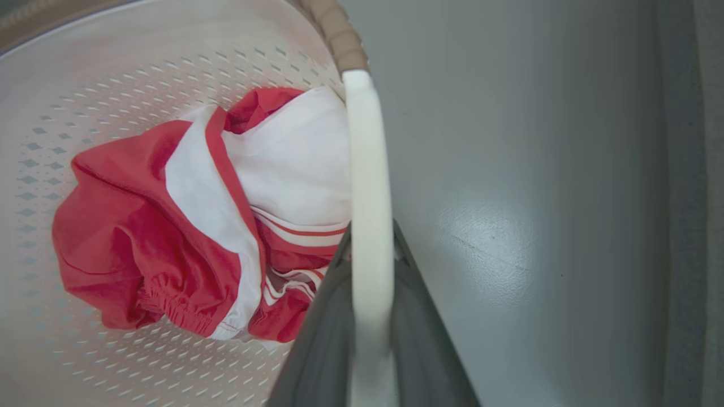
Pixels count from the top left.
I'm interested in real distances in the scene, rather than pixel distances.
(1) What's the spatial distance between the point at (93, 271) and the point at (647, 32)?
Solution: 40.0 cm
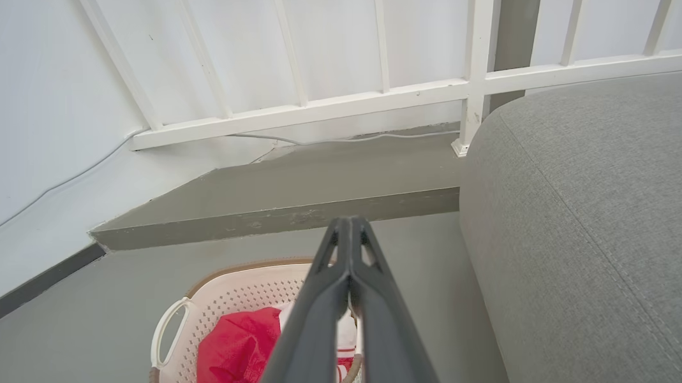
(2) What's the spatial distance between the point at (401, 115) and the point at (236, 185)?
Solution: 53.8 cm
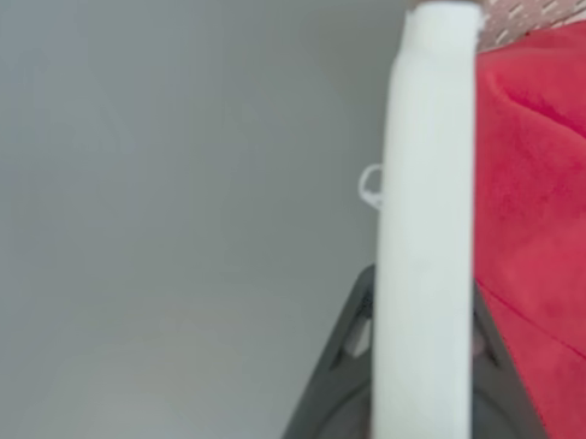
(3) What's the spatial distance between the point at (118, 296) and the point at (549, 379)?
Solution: 15.5 cm
